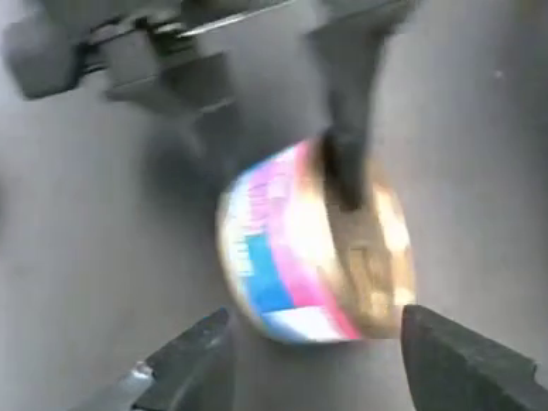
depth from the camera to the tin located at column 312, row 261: 154 millimetres
